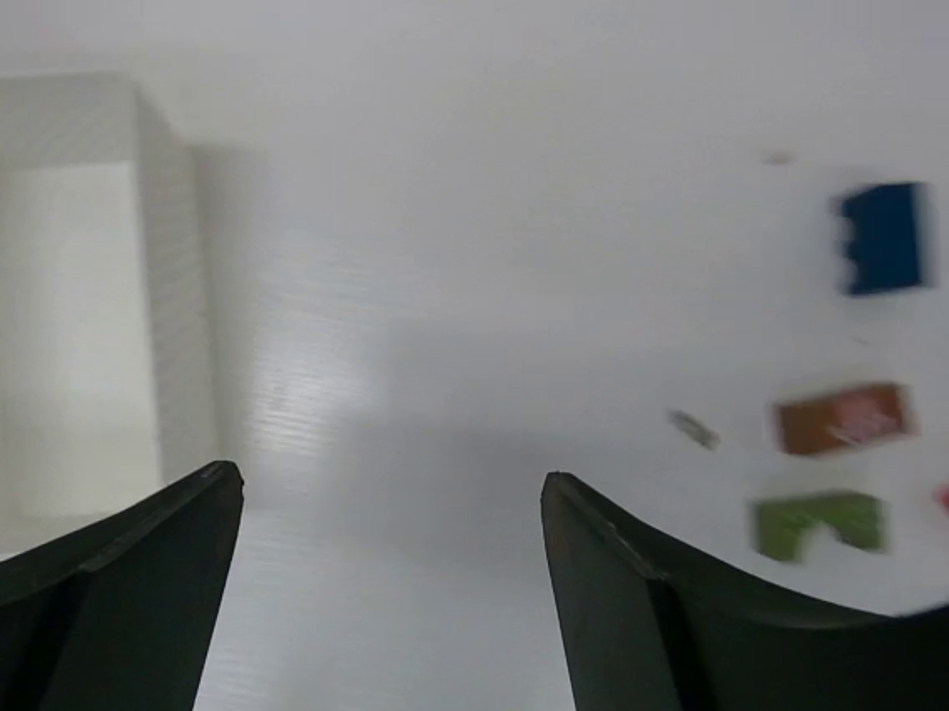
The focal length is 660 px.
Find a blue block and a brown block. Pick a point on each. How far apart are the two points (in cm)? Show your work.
Blue block: at (888, 251), depth ≈ 36.1 cm
Brown block: at (857, 416), depth ≈ 35.8 cm
Gap across the image ≈ 9.4 cm
Depth gap = 36.1 − 35.8 = 0.3 cm
Total distance = √(gap across the image² + depth gap²) = √(9.4² + 0.3²) = 9.4 cm
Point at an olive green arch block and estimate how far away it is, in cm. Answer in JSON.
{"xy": [851, 513], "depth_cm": 35.8}
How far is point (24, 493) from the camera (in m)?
0.366
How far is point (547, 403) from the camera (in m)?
0.381
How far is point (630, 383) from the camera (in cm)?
38.3
